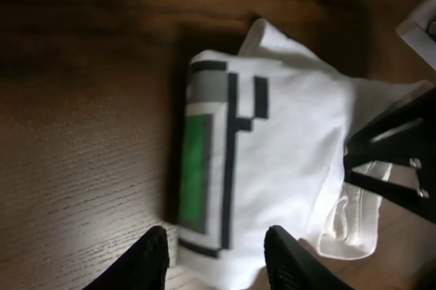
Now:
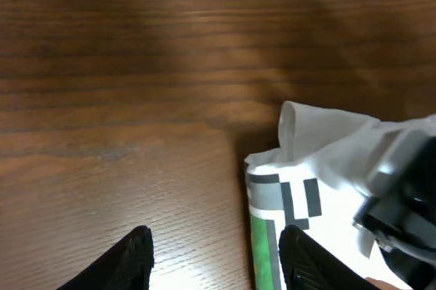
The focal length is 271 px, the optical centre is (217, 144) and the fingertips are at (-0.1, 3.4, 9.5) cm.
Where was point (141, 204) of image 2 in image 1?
[61, 135]
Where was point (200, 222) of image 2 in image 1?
[138, 155]
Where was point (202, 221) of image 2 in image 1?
[140, 154]
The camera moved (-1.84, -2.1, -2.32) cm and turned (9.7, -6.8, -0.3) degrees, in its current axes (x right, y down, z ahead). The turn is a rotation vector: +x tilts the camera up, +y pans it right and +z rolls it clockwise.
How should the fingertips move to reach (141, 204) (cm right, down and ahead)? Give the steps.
In image 1: (61, 135)
Lens distortion: small
Corrected for the turn = (61, 135) rotated by (-9.7, 6.8, 0.3) degrees = (100, 180)
Shift in x = 100 - 141 = -41 px
Pixels from centre = 100 - 217 = -117 px
Depth = (focal length * move right - pixels from centre * move ahead) / shift = (271 * (-1.84) - (-117) * (-2.32)) / (-41) = (-498.64 - 271.44) / (-41) = -770.08 / (-41) = 18.8 cm
Right of the camera = (x - centre x) * depth / focal length = (141 - 217) * 18.8 / 271 = -5.3 cm
Down from the camera = (y - centre y) * depth / focal length = (204 - 144) * 18.8 / 271 = 4.2 cm
Offset = (right, down, depth) - fingertips = (-5.3, 4.2, 18.8) - (-0.1, 3.4, 9.5) = (-5.2, 0.8, 9.3) cm
Is that point where the fingertips would close? no
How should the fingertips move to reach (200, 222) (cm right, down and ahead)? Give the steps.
In image 1: (138, 155)
Lens distortion: small
Corrected for the turn = (138, 155) rotated by (-9.7, 6.8, 0.3) degrees = (170, 200)
Shift in x = 170 - 200 = -30 px
Pixels from centre = 170 - 217 = -47 px
Depth = (focal length * move right - pixels from centre * move ahead) / shift = (271 * (-1.84) - (-47) * (-2.32)) / (-30) = (-498.64 - 109.04) / (-30) = -607.68 / (-30) = 20.3 cm
Right of the camera = (x - centre x) * depth / focal length = (200 - 217) * 20.3 / 271 = -1.3 cm
Down from the camera = (y - centre y) * depth / focal length = (222 - 144) * 20.3 / 271 = 5.8 cm
Offset = (right, down, depth) - fingertips = (-1.3, 5.8, 20.3) - (-0.1, 3.4, 9.5) = (-1.2, 2.4, 10.8) cm
Is that point where the fingertips would close? no
